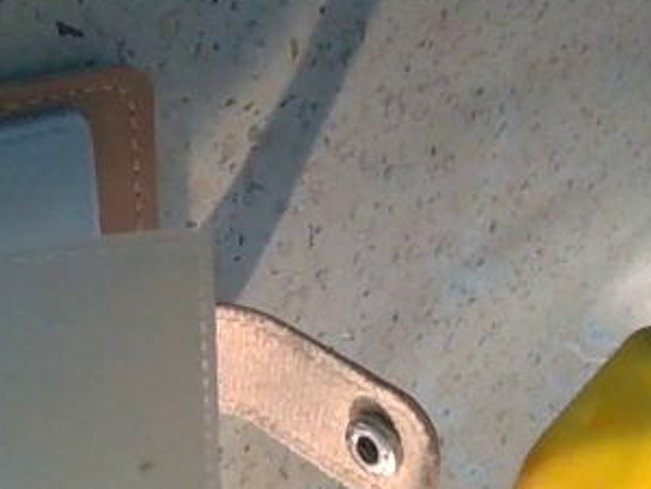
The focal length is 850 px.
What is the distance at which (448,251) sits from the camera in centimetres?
21.5

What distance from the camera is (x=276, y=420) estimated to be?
0.133 m

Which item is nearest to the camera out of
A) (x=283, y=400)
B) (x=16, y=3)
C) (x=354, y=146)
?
(x=16, y=3)

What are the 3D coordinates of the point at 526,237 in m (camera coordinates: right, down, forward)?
(0.060, -0.002, 0.255)

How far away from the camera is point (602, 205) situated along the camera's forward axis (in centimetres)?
30.5

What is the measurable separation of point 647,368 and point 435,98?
84 mm

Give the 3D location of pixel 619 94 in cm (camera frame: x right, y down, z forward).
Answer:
(9.7, -4.9, 28.2)

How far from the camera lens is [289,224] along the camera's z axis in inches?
6.23

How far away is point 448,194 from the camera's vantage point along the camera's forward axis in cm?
20.6

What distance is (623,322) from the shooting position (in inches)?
15.14

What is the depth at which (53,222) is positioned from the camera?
108 mm

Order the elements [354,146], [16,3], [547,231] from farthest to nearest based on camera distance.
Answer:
[547,231] > [354,146] > [16,3]

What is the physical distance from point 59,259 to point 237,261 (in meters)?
0.044

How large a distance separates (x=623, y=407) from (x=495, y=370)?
0.513 feet

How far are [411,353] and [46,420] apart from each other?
121 millimetres

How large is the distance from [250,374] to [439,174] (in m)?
0.083

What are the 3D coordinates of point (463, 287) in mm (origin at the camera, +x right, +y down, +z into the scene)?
(37, 12, 230)

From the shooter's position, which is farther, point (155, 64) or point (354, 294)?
point (354, 294)

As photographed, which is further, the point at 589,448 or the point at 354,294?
the point at 354,294

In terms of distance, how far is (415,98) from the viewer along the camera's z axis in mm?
180

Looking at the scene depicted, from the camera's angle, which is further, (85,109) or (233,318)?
(233,318)

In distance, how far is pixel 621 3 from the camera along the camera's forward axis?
0.258 m

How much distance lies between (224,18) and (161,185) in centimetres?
2.7
